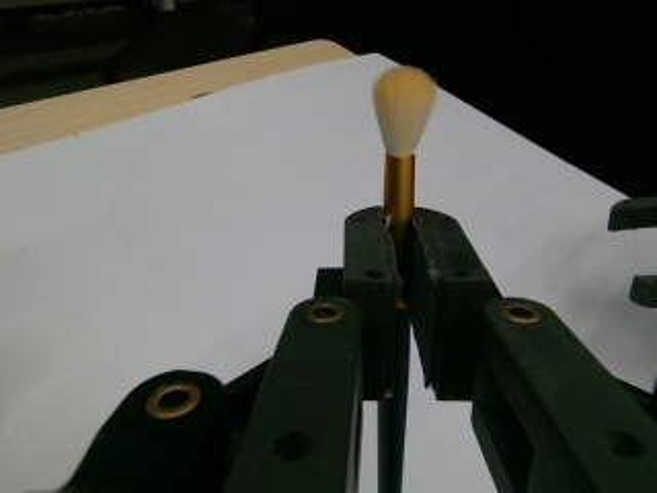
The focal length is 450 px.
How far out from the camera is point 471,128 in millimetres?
509

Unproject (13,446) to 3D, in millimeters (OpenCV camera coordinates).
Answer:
(-154, 99, 233)

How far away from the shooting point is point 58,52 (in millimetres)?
1794

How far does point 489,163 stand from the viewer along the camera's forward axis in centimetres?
46.5

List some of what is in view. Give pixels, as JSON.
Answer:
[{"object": "brush", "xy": [403, 138]}]

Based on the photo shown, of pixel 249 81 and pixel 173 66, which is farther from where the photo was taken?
pixel 173 66

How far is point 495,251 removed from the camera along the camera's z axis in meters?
0.372

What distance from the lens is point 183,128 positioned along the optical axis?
1.422 feet

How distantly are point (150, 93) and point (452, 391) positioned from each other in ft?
1.686

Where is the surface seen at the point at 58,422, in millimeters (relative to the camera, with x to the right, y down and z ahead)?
(-139, 91, 243)

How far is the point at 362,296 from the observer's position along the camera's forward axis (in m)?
0.080

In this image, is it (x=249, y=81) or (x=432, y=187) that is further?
(x=249, y=81)

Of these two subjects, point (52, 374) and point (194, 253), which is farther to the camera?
point (194, 253)

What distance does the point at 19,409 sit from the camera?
24.5 cm

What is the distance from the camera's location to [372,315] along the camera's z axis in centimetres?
8.1

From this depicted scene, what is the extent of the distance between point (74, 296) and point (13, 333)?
36 millimetres

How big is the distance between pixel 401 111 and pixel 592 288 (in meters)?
0.349

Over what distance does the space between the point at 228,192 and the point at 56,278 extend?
13.8cm
